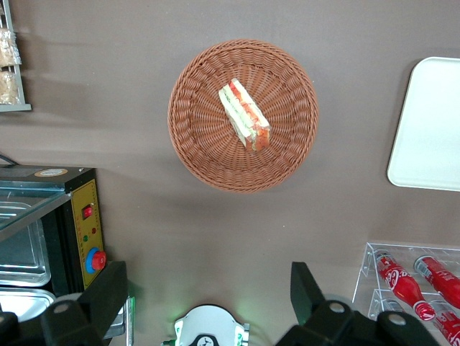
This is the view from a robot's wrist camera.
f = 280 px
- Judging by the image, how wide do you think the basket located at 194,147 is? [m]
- 0.292 metres
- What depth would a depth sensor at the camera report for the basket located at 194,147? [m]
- 0.594 metres
